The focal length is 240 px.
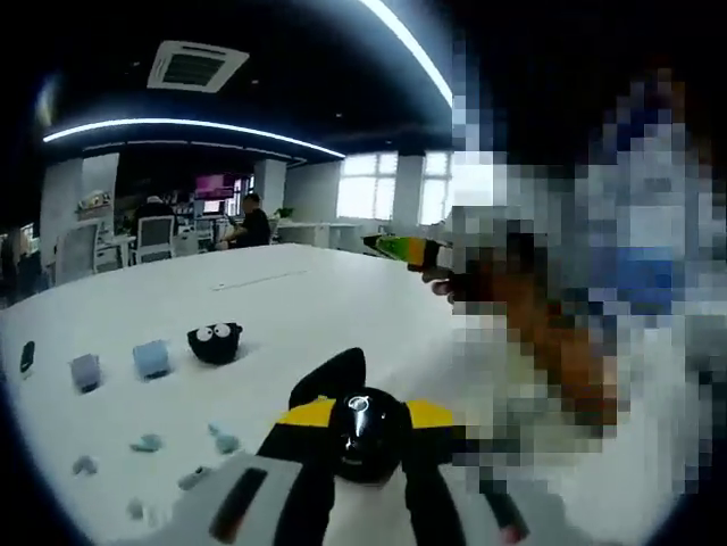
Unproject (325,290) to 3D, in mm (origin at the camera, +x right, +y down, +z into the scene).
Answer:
(-104, 4, 560)

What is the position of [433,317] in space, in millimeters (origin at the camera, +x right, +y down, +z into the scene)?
(123, 56, 449)

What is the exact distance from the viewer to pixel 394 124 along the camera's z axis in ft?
10.769

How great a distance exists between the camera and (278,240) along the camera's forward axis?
4.421m

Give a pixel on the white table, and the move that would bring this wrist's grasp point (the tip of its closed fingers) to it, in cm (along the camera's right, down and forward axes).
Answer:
(340, 297), offset (-6.1, -3.2, 39.7)

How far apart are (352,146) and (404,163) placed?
117.3 cm

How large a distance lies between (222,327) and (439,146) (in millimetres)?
4992

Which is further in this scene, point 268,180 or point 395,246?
point 268,180

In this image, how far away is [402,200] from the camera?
4733mm

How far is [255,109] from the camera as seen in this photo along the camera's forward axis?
251.1cm

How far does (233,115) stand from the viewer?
2.521m

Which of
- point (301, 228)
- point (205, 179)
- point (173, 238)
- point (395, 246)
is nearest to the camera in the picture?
point (395, 246)

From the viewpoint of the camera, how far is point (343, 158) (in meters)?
5.170

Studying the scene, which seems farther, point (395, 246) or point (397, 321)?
point (397, 321)

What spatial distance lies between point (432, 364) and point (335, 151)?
5.603m

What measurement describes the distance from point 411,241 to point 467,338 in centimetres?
23.1

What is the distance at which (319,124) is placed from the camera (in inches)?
131.19

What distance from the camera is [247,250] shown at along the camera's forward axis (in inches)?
40.84
